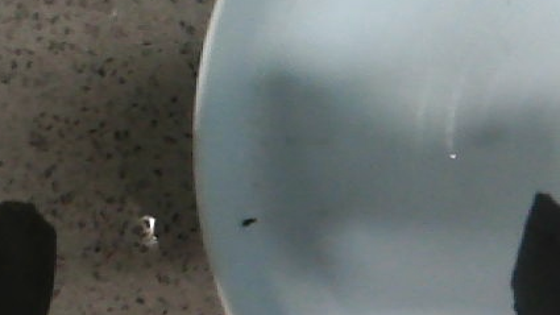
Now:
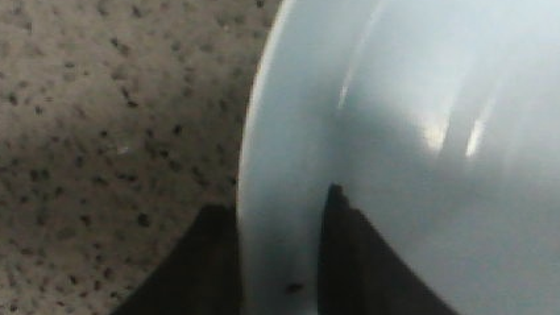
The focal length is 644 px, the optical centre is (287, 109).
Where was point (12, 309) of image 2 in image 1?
[98, 248]
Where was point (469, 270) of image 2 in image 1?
[480, 210]
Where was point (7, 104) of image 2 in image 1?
[96, 77]
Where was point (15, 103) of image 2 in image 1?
[102, 75]
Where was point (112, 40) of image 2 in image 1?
[181, 22]
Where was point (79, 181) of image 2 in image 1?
[154, 139]
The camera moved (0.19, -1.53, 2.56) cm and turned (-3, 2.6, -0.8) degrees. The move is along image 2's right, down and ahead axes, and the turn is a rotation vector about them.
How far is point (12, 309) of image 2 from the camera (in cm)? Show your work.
Same point in image 1: (98, 248)
Lens distortion: small
Corrected for the turn = (98, 248) rotated by (3, -2.6, 0.8) degrees = (66, 212)
Disparity in y = 212 − 309 = -97 px
Pixels from centre = 212 − 109 = 103 px
Depth = (focal length × move down − pixels from centre × move ahead) / disparity = (644 × (-1.53) − 103 × 2.56) / (-97) = (-985.32 − 263.68) / (-97) = -1249 / (-97) = 12.9 cm
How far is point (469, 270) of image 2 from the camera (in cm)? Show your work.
Same point in image 1: (480, 210)
Lens distortion: small
Corrected for the turn = (480, 210) rotated by (3, -2.6, 0.8) degrees = (446, 177)
Disparity in y = 177 − 270 = -93 px
Pixels from centre = 177 − 109 = 68 px
Depth = (focal length × move down − pixels from centre × move ahead) / disparity = (644 × (-1.53) − 68 × 2.56) / (-93) = (-985.32 − 174.08) / (-93) = -1159.4 / (-93) = 12.5 cm
